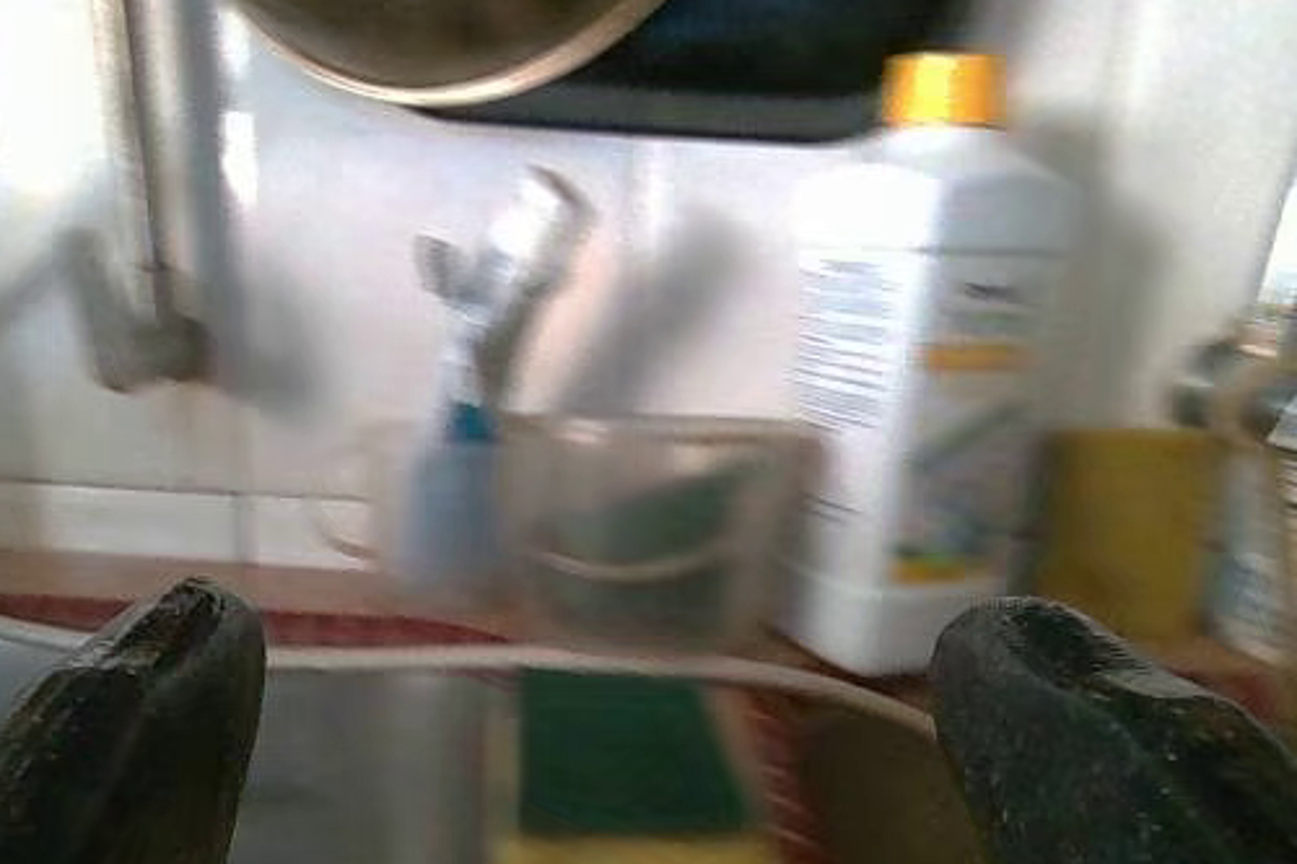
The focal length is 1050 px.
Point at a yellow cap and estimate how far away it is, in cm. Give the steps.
Location: (927, 86)
Edges: (944, 53), (944, 123)
Size in pixels = 123 − 53 = 70 px
Actual size ≈ 2.4 cm
Depth = focal length × actual size ÷ size in pixels = 1050 × 2.4 ÷ 70 = 36.0 cm
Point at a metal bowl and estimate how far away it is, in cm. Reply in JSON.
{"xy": [418, 37], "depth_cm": 39.6}
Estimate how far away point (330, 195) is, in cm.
47.2
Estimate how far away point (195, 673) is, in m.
0.083
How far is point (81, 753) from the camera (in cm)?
6.8
